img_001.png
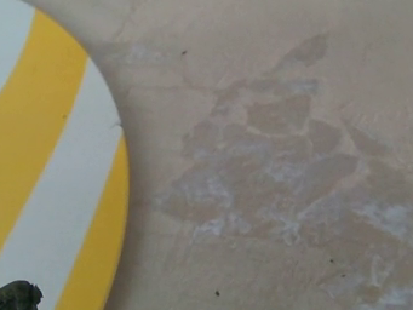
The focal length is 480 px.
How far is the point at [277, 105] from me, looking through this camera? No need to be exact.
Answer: about 0.21 m
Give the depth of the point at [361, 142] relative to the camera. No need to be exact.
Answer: about 0.20 m
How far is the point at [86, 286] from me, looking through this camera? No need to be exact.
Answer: about 0.17 m
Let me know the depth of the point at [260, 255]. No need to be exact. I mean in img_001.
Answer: about 0.18 m
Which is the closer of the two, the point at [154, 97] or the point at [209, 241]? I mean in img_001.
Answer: the point at [209, 241]
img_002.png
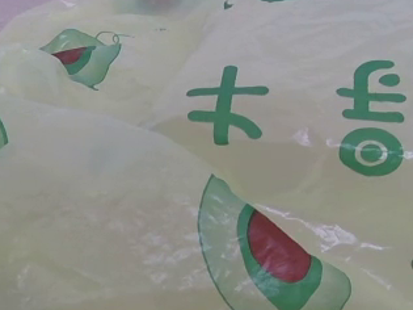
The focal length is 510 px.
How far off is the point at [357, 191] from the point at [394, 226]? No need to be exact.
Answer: about 0.01 m
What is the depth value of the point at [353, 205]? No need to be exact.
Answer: about 0.11 m
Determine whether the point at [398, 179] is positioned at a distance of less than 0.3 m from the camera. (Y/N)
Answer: Y
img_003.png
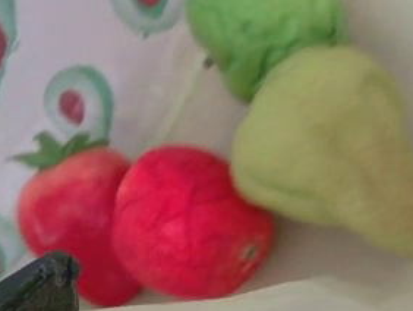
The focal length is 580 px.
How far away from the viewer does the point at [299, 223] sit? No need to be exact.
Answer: about 0.26 m
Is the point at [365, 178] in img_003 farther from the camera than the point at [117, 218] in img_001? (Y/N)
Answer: Y
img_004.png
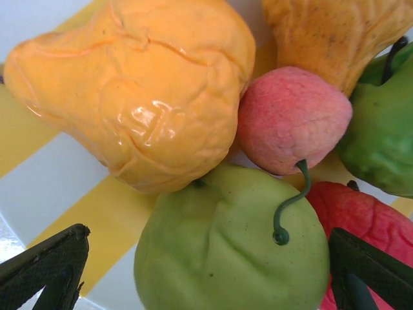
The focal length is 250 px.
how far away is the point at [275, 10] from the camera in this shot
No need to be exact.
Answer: about 0.10 m
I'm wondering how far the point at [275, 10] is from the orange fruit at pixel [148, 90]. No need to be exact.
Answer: about 0.07 m
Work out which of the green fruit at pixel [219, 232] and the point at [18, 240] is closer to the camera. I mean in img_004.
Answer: the green fruit at pixel [219, 232]
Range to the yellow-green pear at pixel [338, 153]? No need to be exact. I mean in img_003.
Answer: about 0.21 m
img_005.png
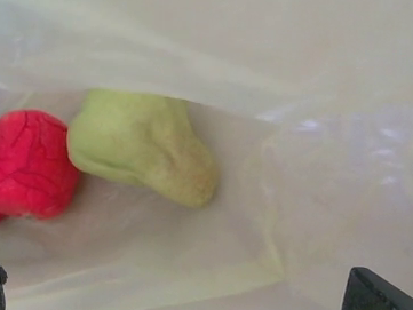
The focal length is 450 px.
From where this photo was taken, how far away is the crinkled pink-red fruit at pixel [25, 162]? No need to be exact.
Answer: about 0.24 m
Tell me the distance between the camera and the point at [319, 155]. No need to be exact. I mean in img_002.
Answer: about 0.12 m
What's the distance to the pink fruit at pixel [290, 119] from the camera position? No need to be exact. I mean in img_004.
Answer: about 0.09 m
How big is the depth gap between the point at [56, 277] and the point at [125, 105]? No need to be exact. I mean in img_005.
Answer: about 0.04 m
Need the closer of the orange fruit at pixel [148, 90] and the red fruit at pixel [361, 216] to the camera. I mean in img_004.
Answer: the orange fruit
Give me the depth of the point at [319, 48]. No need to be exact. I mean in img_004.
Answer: about 0.10 m
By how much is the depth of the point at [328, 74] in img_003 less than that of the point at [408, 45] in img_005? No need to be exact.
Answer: 0.04 m
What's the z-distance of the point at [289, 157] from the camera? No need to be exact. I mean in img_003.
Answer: about 0.21 m
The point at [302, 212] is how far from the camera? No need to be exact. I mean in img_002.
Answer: about 0.12 m
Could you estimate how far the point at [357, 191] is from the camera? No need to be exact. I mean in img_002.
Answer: about 0.11 m
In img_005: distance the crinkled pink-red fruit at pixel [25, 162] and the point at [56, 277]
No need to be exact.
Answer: about 0.07 m
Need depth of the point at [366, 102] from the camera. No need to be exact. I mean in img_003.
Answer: about 0.21 m
